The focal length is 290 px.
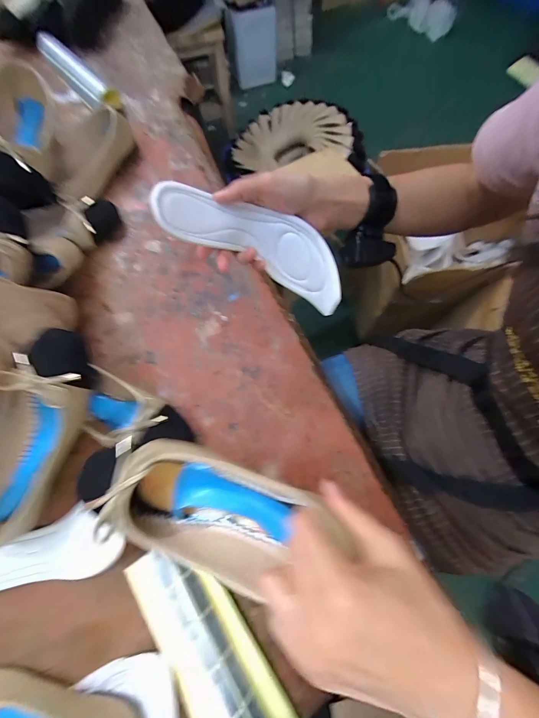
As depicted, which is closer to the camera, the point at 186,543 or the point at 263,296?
the point at 186,543

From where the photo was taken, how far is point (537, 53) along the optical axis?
1460 millimetres

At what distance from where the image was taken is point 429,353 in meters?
0.437

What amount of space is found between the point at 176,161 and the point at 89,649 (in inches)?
28.74

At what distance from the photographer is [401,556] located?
176 mm

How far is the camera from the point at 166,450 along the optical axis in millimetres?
251

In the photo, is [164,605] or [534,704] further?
[164,605]

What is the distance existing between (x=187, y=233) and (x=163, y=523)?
0.914 feet

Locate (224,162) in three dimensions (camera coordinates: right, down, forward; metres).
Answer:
(-0.169, -0.737, 1.073)

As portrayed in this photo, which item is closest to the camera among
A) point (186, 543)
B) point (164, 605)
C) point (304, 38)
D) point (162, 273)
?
point (186, 543)

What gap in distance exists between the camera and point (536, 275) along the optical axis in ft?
0.881

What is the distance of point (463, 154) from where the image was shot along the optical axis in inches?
36.52

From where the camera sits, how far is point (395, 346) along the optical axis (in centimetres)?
48.8

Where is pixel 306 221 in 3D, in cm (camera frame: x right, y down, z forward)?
(4.0, -14.8, 30.9)

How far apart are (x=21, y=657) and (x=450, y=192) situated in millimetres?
715

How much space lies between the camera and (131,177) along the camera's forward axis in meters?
0.534

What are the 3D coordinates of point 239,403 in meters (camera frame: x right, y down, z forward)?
(-0.041, 0.061, 0.397)

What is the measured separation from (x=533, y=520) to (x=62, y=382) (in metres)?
0.551

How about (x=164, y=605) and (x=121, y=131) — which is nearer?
(x=164, y=605)

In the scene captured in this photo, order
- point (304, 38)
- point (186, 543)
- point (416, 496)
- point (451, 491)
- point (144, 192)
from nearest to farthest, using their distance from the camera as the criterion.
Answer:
point (186, 543) → point (451, 491) → point (416, 496) → point (144, 192) → point (304, 38)

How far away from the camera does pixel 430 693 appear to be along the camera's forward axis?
0.466 ft

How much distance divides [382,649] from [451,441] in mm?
275

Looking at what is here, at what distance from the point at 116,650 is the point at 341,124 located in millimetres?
1500
